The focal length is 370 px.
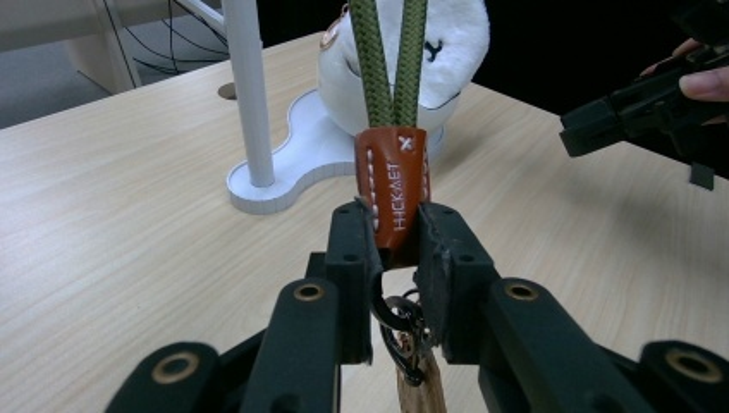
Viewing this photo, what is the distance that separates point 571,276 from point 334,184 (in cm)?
20.6

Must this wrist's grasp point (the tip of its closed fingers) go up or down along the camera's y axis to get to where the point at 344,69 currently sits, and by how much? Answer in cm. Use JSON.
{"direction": "up", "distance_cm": 11.7}

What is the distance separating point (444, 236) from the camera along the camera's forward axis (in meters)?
0.088

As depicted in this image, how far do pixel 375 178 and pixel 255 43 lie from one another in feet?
0.563

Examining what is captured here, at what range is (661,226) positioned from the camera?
33.4 centimetres

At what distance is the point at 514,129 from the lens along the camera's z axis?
435 mm

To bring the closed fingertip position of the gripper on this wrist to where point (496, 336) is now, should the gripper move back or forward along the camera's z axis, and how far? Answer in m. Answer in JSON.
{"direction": "back", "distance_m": 0.042}

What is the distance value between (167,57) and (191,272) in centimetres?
203.8

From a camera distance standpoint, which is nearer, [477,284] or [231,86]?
[477,284]

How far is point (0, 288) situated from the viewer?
23.6 centimetres

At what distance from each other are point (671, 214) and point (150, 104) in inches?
21.39

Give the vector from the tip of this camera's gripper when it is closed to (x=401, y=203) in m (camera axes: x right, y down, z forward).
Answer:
(0.001, -0.008, -0.006)

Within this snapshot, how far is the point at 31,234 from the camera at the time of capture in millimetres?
268

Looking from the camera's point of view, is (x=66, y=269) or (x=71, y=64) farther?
(x=71, y=64)

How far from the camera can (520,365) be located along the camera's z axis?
0.191 ft

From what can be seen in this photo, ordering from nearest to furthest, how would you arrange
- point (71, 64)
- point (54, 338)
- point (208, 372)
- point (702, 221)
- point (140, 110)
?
1. point (208, 372)
2. point (54, 338)
3. point (702, 221)
4. point (140, 110)
5. point (71, 64)

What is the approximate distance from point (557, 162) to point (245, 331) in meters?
0.346

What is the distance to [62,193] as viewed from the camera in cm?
30.1

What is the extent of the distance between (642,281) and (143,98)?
0.514 m

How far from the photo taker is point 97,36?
1.439 metres

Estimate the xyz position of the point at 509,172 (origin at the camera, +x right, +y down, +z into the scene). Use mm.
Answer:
(145, -34, 373)

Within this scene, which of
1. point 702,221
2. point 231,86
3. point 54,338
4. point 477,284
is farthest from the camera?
point 231,86

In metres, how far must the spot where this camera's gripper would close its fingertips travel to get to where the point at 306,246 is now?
0.179

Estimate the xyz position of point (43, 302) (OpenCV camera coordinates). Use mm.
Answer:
(-201, 59, 231)

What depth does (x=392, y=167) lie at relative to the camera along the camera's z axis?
10.6 centimetres

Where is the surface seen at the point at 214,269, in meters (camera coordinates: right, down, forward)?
(-0.105, 0.044, 0.261)
